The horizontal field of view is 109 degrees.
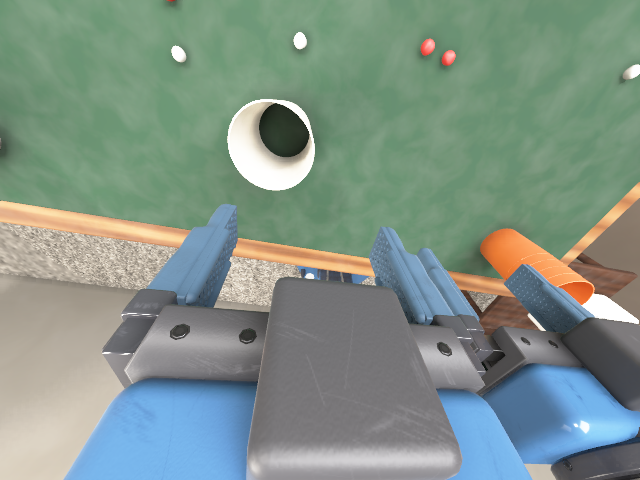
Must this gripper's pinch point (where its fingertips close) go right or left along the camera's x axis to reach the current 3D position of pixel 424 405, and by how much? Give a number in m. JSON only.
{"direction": "right", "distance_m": 0.025}

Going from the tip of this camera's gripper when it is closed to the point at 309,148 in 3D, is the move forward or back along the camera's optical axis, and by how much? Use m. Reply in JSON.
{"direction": "forward", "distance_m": 0.186}

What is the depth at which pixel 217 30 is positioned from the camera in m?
0.314

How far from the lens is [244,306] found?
170.6 cm

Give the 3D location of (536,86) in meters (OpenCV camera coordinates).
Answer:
(0.336, -0.238, 0.354)

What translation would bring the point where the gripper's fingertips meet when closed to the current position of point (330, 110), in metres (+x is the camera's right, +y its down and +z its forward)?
(0.025, -0.205, 0.211)

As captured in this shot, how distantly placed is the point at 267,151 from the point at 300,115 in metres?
0.154

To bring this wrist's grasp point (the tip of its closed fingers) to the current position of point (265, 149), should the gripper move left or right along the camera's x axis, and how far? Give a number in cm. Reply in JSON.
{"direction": "left", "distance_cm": 8.6}

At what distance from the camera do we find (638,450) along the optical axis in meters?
0.092

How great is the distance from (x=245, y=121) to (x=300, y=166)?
0.093m

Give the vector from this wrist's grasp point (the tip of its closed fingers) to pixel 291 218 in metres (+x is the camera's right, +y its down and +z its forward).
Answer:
(-0.052, -0.041, 0.321)

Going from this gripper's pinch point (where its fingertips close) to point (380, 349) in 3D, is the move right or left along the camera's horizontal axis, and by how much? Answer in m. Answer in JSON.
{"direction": "right", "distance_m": 0.019}

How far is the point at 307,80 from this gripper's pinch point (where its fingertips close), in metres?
0.304

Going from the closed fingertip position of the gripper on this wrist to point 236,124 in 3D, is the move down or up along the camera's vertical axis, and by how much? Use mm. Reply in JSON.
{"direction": "up", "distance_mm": 134}

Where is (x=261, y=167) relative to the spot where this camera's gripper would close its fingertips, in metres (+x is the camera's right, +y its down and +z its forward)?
(-0.080, -0.104, 0.183)

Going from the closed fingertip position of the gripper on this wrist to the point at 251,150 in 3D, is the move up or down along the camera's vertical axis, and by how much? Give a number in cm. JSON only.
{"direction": "up", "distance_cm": 12.9}

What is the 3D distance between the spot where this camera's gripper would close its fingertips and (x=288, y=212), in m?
0.323

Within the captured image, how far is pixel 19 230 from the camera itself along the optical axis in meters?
1.350

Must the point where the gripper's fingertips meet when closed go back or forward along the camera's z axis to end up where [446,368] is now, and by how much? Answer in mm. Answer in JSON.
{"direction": "back", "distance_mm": 91}

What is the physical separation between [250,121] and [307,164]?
107mm
